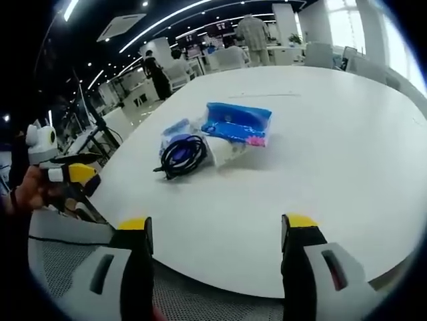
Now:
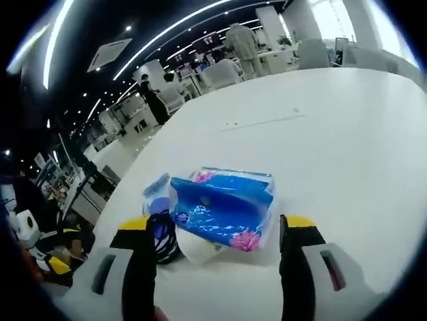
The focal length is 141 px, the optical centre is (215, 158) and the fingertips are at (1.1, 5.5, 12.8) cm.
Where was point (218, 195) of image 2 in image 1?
[237, 113]
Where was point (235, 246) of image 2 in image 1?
[249, 143]
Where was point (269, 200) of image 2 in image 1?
[269, 114]
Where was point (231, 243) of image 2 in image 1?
[246, 141]
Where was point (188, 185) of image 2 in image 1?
[218, 105]
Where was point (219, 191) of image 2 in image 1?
[239, 110]
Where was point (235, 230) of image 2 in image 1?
[248, 133]
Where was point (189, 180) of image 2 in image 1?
[220, 105]
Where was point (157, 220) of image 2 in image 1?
[178, 146]
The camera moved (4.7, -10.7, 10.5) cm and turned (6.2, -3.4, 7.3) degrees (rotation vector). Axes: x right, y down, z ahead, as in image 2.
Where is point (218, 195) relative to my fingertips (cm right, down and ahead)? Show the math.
Match in image 1: (237, 113)
Lens distortion: small
Corrected for the turn = (237, 113) rotated by (-6.2, 3.4, -7.3) degrees = (240, 126)
Shift in y = 126 - 195 = -69 px
Pixels from centre = 126 - 158 = -32 px
Depth = (focal length * move down - pixels from centre * move ahead) / shift = (141 * (-10.7) - (-32) * 10.5) / (-69) = (-1508.7 - (-336)) / (-69) = -1172.7 / (-69) = 17.0 cm
Right of the camera: about 0.3 cm
Down from the camera: about 4.6 cm
From the fingertips = (right, down, depth) - fingertips = (0.3, 4.6, 17.0) - (1.1, 5.5, 12.8) = (-0.8, -0.9, 4.2) cm
Would the fingertips close on that exact spot? no
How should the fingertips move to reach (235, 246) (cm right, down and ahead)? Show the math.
Match in image 1: (249, 143)
Lens distortion: too large to triangulate
Depth: about 13.5 cm
Right of the camera: about 2.2 cm
Down from the camera: about 9.9 cm
From the fingertips = (right, down, depth) - fingertips = (2.2, 9.9, 13.5) - (1.1, 5.5, 12.8) = (1.1, 4.4, 0.7) cm
Would the fingertips close on that exact spot? no
